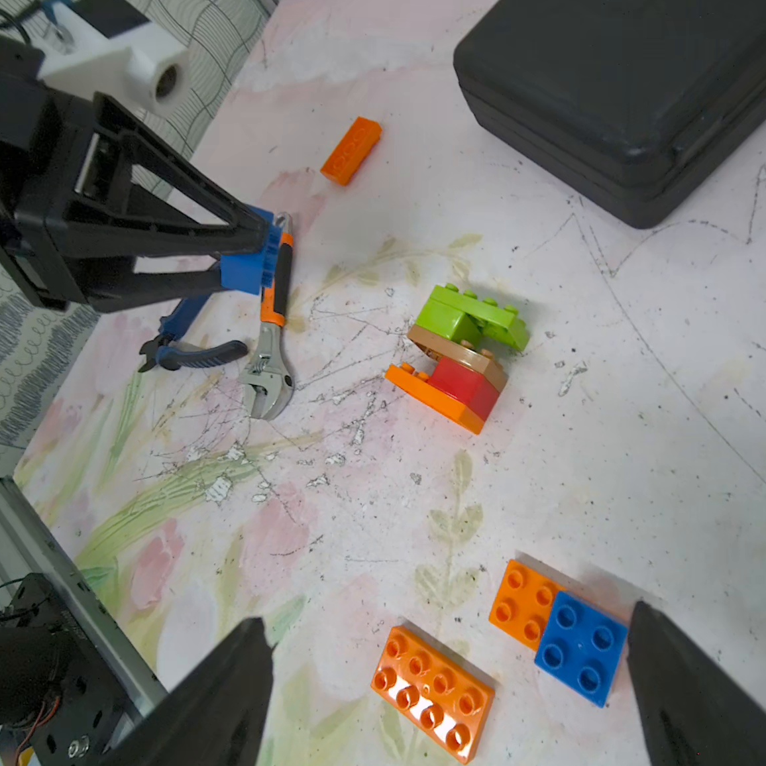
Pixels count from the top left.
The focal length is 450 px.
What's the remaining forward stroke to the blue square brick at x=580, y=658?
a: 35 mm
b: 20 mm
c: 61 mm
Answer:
c: 61 mm
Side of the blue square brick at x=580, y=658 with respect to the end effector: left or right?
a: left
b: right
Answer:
b: right
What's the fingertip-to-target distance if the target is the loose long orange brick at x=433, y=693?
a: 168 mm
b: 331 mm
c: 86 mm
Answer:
a: 168 mm
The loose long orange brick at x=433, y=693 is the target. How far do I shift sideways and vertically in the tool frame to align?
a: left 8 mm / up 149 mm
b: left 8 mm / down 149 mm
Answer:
b: left 8 mm / down 149 mm
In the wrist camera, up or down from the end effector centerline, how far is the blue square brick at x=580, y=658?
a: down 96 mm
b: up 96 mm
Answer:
a: down 96 mm
